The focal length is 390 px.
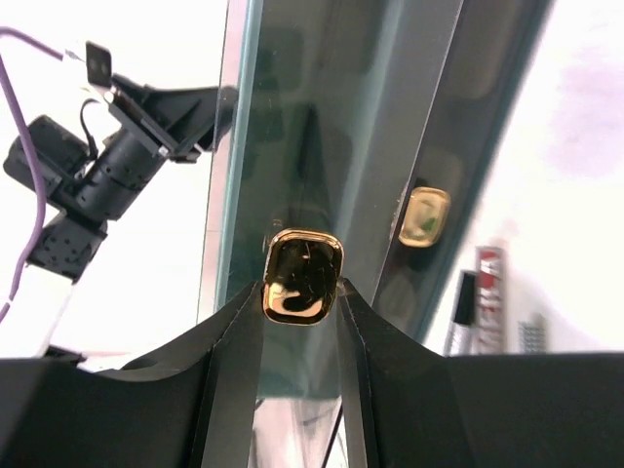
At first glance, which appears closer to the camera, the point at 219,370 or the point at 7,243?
the point at 219,370

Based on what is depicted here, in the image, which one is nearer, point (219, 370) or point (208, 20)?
point (219, 370)

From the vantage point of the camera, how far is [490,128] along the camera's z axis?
0.25 m

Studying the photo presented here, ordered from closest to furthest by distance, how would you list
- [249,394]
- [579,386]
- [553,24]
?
[579,386] → [249,394] → [553,24]

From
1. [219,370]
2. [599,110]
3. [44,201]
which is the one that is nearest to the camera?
[219,370]

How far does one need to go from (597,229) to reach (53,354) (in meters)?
0.64

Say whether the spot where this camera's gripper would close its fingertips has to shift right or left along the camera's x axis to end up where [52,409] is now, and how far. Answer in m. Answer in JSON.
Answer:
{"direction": "left", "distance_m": 0.016}

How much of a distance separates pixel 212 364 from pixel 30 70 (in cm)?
76.8

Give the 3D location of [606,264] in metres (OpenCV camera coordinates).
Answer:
(0.127, 0.012, 0.166)

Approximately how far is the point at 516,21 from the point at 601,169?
110mm

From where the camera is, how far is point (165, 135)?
13.07 inches

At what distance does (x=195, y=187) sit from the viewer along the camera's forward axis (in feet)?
2.52

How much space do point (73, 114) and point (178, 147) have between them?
455 mm

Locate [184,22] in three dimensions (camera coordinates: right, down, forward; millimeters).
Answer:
(-218, -361, 643)

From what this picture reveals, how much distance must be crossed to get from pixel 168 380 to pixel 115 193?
0.43 meters

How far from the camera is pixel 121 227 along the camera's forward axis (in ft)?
2.52

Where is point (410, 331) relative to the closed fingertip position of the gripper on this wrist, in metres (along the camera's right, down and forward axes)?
(0.084, 0.058, 0.163)

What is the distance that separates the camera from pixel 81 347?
852 millimetres

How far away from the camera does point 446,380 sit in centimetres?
3.2

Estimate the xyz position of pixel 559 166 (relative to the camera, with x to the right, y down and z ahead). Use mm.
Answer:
(125, -36, 195)

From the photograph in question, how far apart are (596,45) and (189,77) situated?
0.64m

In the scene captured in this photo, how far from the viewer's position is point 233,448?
0.259ft

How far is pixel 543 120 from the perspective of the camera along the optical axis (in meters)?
0.21

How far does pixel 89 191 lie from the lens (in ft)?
1.34

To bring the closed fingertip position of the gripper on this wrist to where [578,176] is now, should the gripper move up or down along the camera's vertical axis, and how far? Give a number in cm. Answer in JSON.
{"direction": "up", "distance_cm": 4.8}

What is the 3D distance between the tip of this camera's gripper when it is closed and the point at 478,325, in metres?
0.14

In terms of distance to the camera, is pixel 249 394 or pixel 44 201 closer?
pixel 249 394
